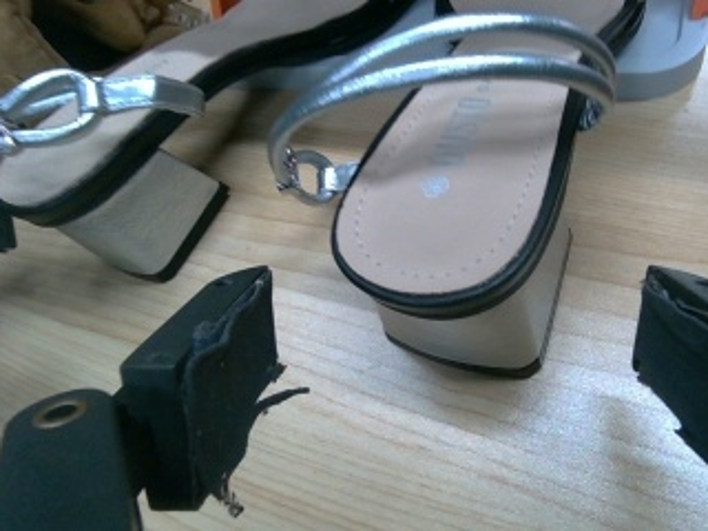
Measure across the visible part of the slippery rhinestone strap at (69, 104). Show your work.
Physical size ≈ 2.0 cm
Endpoints: (62, 70), (76, 135)
Apparent size = √((76 - 62)² + (135 - 70)²) = 66 px
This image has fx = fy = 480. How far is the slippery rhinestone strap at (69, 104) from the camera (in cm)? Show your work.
Depth = focal length · physical size / apparent size = 480 · 2.0 / 66 = 14.5 cm
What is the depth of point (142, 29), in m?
0.274
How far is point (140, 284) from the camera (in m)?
0.197
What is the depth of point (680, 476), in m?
0.117
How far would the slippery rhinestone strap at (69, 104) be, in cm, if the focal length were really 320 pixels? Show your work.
Depth = focal length · physical size / apparent size = 320 · 2.0 / 66 = 9.7 cm
